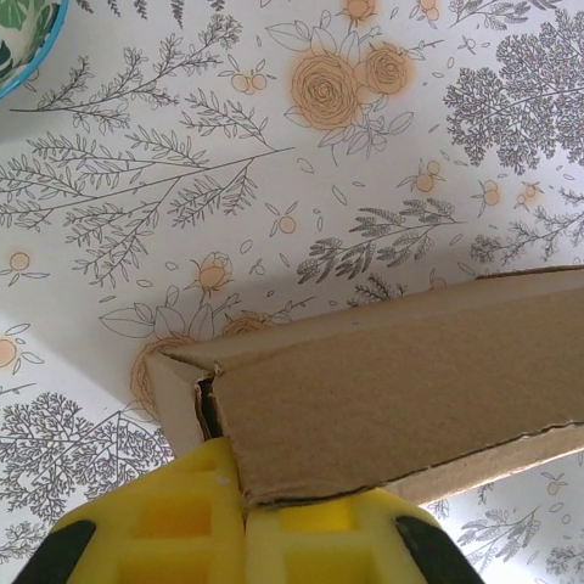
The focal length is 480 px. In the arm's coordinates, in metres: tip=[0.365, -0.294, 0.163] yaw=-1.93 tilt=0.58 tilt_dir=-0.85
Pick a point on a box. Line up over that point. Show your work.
Box: pixel (397, 419)
Going straight down, the gripper lands at: (163, 385)
Error right in the image ≈ 0.024 m
Error up in the image ≈ 0.010 m (measured parallel to the ground, though from here the point appears below the landing spot)
Image right, in the arm's axes = (cos(yaw), sin(yaw)) = (cos(-1.93), sin(-1.93)) = (-0.352, -0.936)
Image up, in the arm's axes = (-sin(yaw), cos(yaw)) = (0.936, -0.352)
Move = error right × image right + error up × image up = 0.024 × (-0.352, -0.936) + 0.010 × (0.936, -0.352) = (0.001, -0.026) m
New position = tip + move = (0.365, -0.294) + (0.001, -0.026) = (0.366, -0.320) m
Distance to move = √(0.001² + (-0.026)²) = 0.026 m
Lined up to begin with (within 0.02 m)? 0.026 ≥ 0.02, so no
